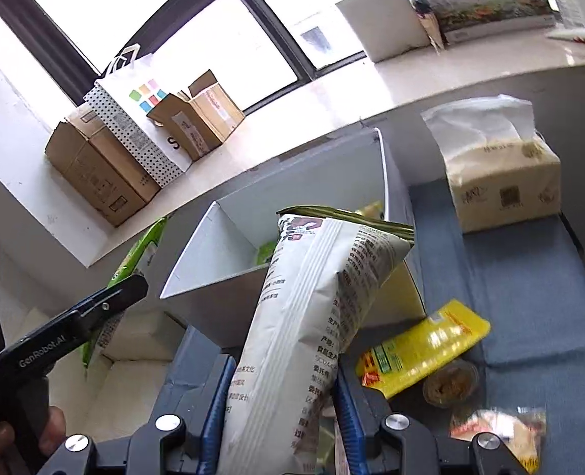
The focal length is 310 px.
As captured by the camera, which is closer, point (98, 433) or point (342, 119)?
point (342, 119)

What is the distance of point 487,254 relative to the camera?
292mm

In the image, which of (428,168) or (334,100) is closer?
(428,168)

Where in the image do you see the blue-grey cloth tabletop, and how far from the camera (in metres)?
(534, 318), 0.213 metres

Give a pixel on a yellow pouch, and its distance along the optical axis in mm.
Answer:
[427, 343], 233 mm

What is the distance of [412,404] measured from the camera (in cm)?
22.5

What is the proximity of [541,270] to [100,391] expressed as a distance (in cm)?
146.8

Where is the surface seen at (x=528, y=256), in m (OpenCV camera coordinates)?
(0.247, 0.009, 0.258)

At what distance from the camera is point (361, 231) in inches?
4.95

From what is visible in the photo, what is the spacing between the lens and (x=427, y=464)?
0.051 metres

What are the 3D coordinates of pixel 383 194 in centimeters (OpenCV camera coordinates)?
(12.9, -6.3, 42.9)

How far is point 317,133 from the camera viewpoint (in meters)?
0.452

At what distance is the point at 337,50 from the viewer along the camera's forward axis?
2.733ft

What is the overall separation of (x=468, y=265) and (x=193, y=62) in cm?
103.7

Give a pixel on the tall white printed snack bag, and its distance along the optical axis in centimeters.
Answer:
(306,349), 9.4 centimeters

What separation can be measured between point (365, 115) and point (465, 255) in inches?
9.03

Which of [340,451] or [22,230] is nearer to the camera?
[340,451]

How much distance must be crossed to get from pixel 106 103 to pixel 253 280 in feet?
2.547

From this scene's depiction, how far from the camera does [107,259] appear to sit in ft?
2.579

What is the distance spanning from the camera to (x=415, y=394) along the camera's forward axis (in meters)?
0.231
